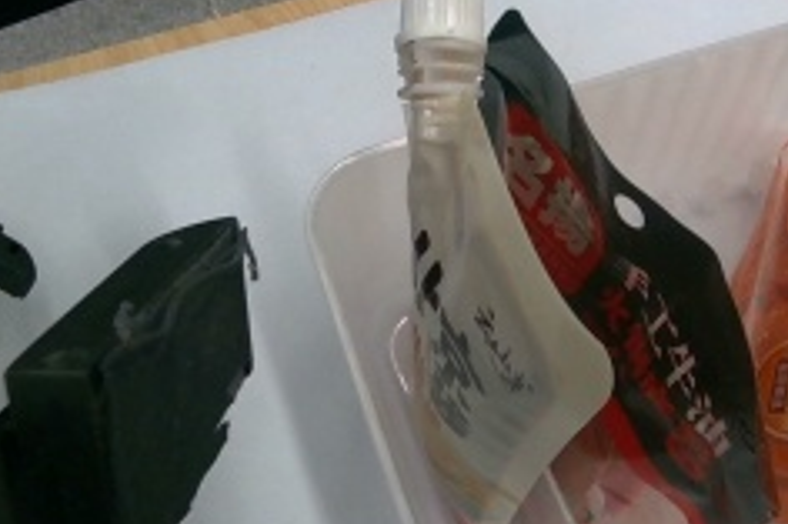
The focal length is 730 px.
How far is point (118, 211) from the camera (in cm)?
31.2
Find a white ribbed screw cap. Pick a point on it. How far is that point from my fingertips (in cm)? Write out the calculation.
Where the fingertips would meet: pixel (523, 258), depth: about 11.2 cm
White ribbed screw cap: pixel (439, 15), depth: about 13.7 cm
Forward = object depth - fingertip depth = 13.7 - 11.2 = 2.5 cm
Right of the fingertips: about -1.4 cm
Down from the fingertips: about -4.5 cm
Straight-line distance = sqrt(forward^2 + right^2 + down^2) = sqrt(2.5^2 + (-1.4)^2 + (-4.5)^2) = 5.3 cm
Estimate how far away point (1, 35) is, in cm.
126.2
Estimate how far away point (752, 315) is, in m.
0.248
